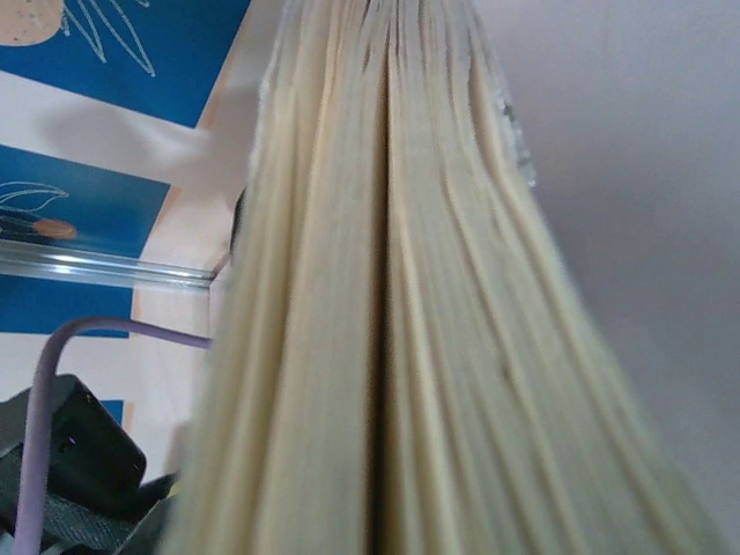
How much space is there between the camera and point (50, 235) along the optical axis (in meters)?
0.731

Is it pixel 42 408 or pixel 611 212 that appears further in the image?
pixel 611 212

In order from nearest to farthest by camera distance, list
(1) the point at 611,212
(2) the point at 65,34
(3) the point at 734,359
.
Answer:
(3) the point at 734,359 < (1) the point at 611,212 < (2) the point at 65,34

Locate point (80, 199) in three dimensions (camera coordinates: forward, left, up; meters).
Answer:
(0.659, 0.420, 0.114)

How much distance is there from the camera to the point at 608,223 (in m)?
0.242

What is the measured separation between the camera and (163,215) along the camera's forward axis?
0.719m

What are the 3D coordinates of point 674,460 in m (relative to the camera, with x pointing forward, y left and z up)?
(0.201, -0.137, -0.082)

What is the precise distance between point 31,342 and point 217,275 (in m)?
0.308

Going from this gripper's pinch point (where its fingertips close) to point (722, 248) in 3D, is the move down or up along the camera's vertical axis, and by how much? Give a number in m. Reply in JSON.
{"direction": "up", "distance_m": 0.047}

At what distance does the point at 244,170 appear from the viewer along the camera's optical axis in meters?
0.645

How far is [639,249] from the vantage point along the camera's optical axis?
0.742 feet

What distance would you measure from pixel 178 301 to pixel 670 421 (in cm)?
84.6

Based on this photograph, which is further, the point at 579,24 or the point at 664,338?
the point at 579,24

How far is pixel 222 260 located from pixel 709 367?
2.586 ft

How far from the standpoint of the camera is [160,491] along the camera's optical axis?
0.234m

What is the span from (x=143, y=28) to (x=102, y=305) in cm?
53.0

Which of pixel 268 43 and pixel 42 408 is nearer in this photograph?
pixel 42 408

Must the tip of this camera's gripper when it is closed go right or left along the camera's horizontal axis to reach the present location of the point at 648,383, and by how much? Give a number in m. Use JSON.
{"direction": "right", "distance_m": 0.132}

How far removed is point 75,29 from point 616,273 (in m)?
0.510

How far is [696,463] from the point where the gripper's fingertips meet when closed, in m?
0.179

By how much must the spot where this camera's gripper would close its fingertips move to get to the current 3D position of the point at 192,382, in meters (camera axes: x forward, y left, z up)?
(0.744, 0.326, -0.160)

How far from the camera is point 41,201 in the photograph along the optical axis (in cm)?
65.0

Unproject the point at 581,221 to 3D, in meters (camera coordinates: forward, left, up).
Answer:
(0.255, -0.120, 0.032)

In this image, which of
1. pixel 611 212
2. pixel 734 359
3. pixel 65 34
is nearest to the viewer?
pixel 734 359

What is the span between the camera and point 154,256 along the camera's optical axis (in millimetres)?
827

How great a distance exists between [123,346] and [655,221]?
0.822 m

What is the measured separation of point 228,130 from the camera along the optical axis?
0.570 m
